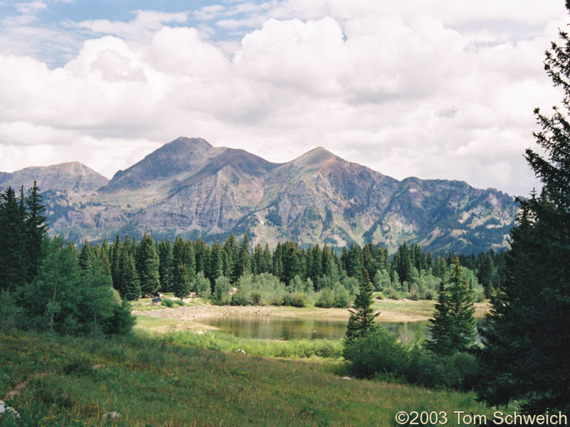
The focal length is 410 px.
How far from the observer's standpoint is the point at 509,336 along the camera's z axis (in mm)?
12461

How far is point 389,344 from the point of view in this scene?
3322cm

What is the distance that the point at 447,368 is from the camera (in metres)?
31.9

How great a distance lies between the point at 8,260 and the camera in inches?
2106

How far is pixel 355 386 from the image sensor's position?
84.6 feet

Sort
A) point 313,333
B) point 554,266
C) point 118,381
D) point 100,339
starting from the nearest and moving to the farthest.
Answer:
point 554,266 → point 118,381 → point 100,339 → point 313,333

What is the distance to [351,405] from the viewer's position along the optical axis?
64.7 feet

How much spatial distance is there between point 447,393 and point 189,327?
5110cm

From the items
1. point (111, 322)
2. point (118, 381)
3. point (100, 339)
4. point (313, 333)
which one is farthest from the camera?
point (313, 333)

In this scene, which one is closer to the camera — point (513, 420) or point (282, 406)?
point (513, 420)

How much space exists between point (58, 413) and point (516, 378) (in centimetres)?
1249

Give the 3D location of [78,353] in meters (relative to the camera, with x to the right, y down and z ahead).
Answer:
(-11.04, 7.47, 22.09)

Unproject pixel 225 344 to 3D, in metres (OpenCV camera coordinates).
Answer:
(-6.97, 15.41, 48.56)

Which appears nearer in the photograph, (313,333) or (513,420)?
(513,420)

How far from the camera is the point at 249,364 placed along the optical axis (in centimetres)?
2966

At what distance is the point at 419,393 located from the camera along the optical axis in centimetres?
2531

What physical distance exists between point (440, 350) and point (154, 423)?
3604 cm

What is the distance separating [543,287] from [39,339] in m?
26.3

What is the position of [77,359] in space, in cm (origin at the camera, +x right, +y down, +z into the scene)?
(-928, 654, 1852)

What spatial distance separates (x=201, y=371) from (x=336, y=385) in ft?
27.0

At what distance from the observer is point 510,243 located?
34812mm

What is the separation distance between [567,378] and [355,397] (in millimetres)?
13443

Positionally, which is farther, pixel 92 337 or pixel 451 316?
pixel 451 316
